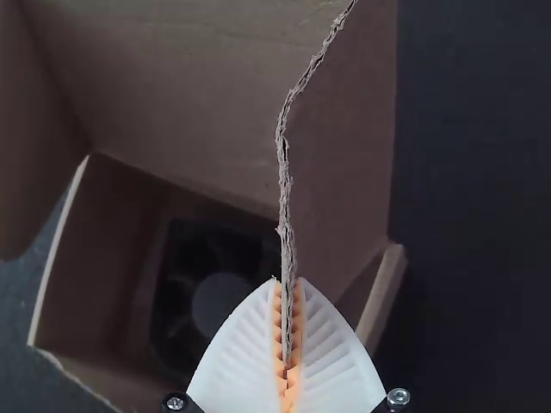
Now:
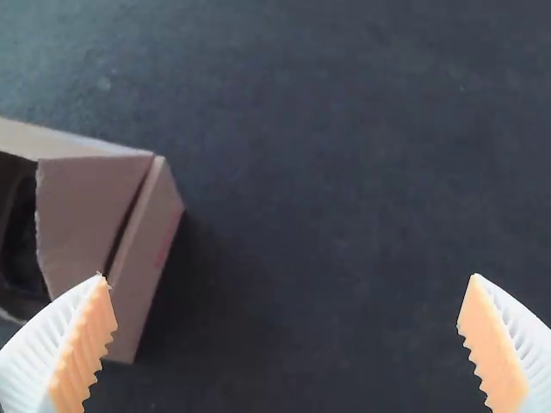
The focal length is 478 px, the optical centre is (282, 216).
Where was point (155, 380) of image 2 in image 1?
out of view
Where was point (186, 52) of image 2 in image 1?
[397, 36]
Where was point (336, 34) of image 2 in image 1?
out of view
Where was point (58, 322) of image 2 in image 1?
on the gripper
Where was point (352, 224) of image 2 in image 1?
out of view
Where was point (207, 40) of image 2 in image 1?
[422, 20]
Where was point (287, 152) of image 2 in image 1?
[536, 198]
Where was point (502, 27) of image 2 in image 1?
out of view
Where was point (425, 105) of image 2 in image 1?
out of view
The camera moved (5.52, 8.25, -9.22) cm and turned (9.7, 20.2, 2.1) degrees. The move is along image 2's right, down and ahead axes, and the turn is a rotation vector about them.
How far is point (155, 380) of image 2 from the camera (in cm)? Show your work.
Same point in image 1: out of view, so can't triangulate
Depth by eye ≈ 31.4 cm
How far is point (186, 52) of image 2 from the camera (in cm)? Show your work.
Same point in image 1: (397, 36)
Lens distortion: too large to triangulate
Depth by eye ≈ 41.6 cm
